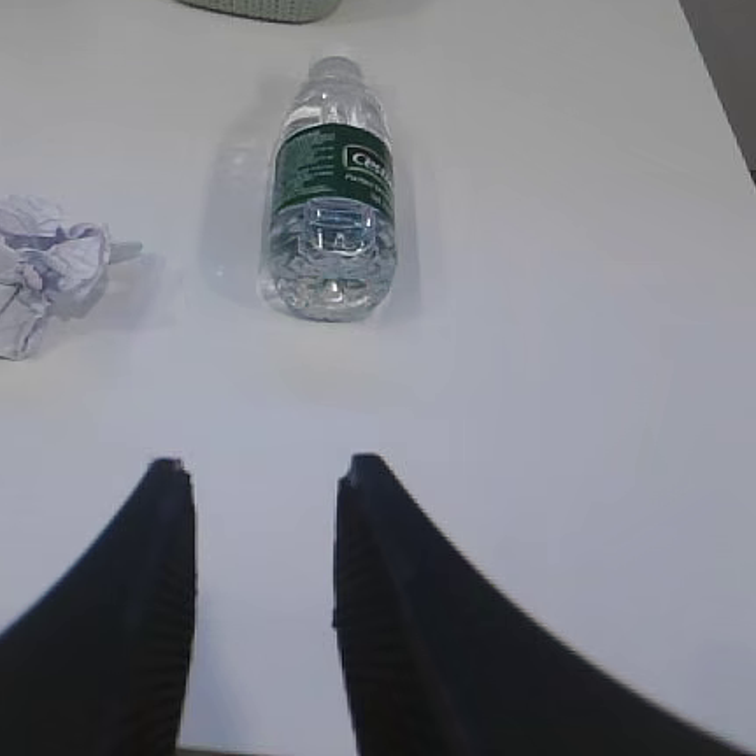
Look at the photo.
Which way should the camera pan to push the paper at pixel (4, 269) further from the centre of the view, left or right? right
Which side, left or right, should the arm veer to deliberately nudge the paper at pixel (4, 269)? left
